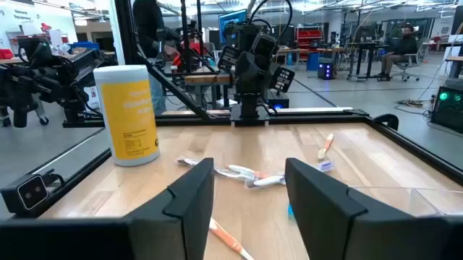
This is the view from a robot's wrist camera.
fingertip approach offset of the yellow label	370 millimetres
sideways alignment to the yellow label	212 millimetres to the left
